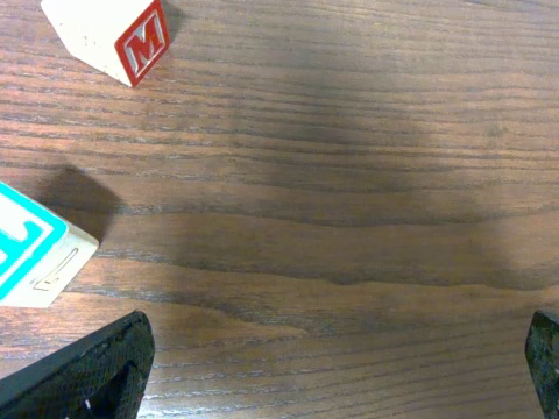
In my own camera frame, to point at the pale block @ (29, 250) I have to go up.
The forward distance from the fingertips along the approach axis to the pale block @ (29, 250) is 1.1 in.
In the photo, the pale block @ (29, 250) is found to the left of the gripper.
